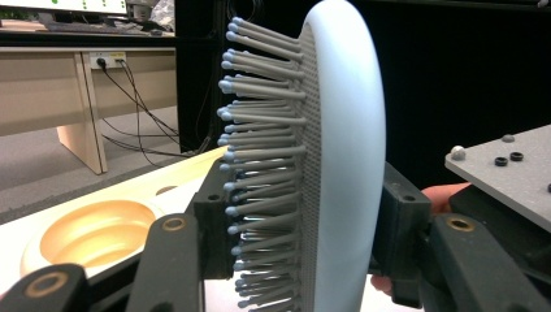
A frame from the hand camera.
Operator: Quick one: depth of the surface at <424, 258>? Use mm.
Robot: 74 millimeters
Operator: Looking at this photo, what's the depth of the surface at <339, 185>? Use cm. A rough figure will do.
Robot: 7 centimeters
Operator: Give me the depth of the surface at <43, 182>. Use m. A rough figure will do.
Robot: 1.50 meters
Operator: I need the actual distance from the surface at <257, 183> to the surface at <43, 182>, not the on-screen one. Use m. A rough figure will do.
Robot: 1.89 meters
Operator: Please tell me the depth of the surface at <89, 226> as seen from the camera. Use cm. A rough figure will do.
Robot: 25 centimeters
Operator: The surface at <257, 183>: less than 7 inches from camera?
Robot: Yes
